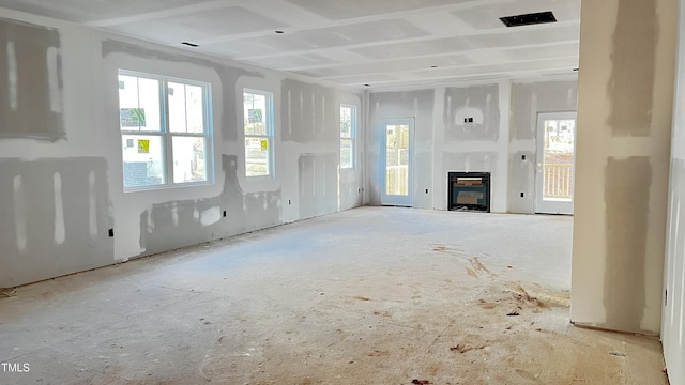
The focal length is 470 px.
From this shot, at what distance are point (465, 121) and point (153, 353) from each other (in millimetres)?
8170

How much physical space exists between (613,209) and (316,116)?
6376 mm

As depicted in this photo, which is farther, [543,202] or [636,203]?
[543,202]

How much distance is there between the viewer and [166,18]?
4609 millimetres

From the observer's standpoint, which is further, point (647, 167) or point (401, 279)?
point (401, 279)

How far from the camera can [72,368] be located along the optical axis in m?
2.78

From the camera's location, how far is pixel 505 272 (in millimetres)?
4848

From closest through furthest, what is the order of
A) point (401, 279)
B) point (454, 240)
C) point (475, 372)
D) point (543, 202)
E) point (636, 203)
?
1. point (475, 372)
2. point (636, 203)
3. point (401, 279)
4. point (454, 240)
5. point (543, 202)

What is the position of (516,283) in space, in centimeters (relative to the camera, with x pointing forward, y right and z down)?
(443, 165, 87)

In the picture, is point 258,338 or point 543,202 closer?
point 258,338

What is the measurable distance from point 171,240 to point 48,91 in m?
2.27

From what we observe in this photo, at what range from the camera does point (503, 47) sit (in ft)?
20.4

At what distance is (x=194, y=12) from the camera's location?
172 inches

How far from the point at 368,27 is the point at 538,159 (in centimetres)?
561

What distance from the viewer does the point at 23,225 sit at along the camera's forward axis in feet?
14.8

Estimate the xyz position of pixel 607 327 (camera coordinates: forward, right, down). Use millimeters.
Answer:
(3295, 1869, 955)

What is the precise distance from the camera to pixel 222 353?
2977mm

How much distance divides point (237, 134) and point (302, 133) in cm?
176

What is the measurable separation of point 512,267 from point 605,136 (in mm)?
2148

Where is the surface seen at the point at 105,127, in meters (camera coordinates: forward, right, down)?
(5.21, -2.64, -0.72)

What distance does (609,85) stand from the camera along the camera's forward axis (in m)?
3.20

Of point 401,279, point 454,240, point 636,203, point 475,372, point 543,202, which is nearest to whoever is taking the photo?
point 475,372

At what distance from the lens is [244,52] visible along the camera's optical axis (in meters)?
6.31
